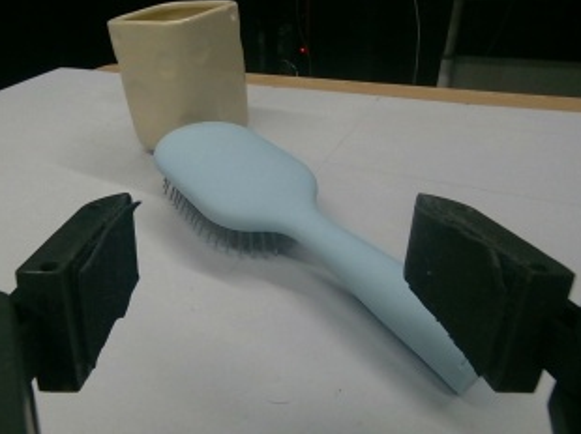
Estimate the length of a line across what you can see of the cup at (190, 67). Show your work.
Real size ≈ 9.4 cm
Endpoints: (124, 84), (242, 54)
Size in the image = √((242 - 124)² + (84 - 54)²) = 122 px
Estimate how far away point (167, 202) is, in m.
0.283
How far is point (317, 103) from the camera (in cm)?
41.1
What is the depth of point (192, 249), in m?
0.238
